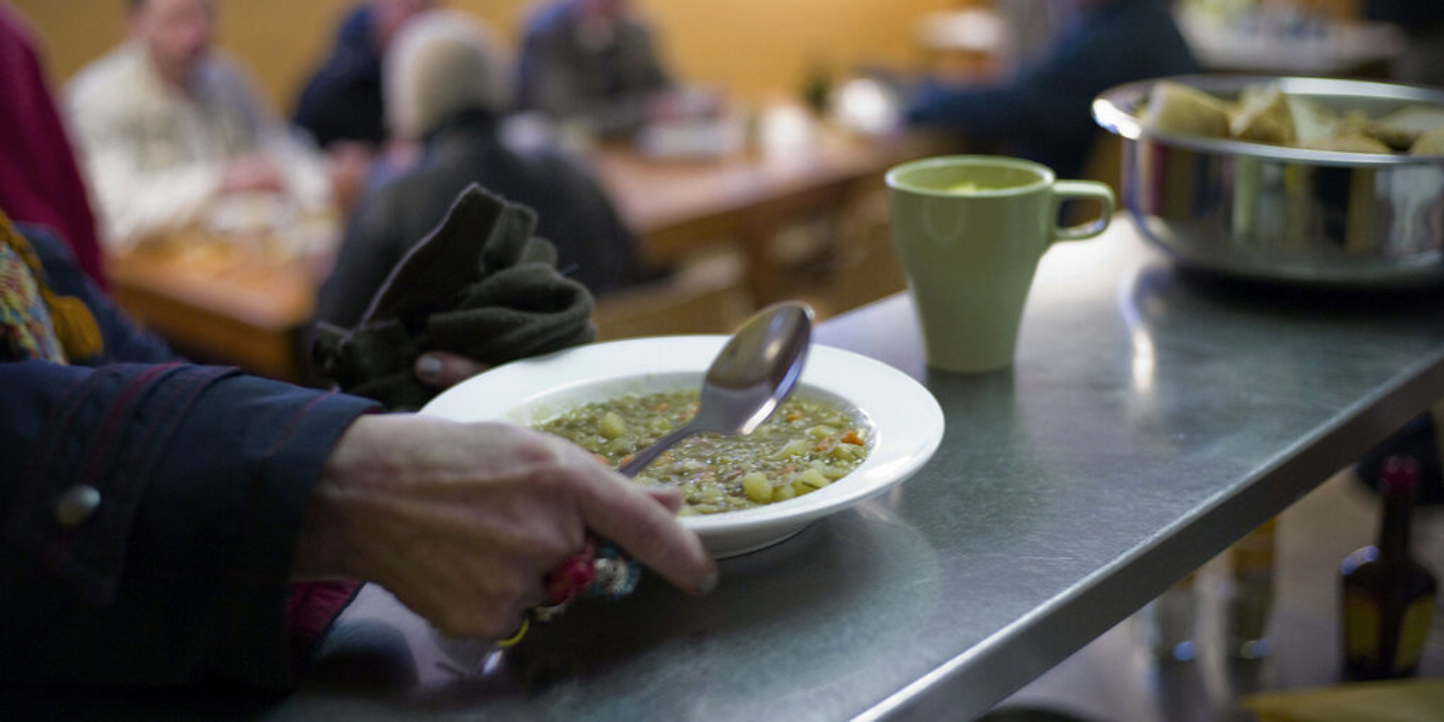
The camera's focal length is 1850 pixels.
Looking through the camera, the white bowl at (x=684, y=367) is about 89.5 centimeters away.
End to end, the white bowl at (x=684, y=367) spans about 22.9 centimeters.
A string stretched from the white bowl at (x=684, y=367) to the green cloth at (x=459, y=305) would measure 11.4 centimeters.
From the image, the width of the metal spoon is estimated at 3.6 centimeters.
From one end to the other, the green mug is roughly 11.4 centimeters.
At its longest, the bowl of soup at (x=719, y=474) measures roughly 22.3 centimeters.
